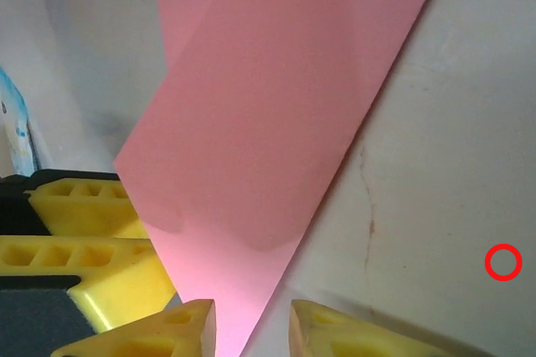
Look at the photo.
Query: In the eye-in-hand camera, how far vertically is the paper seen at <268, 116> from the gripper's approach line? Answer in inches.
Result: up: 1.8
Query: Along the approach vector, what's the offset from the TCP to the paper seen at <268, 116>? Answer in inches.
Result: 0.8
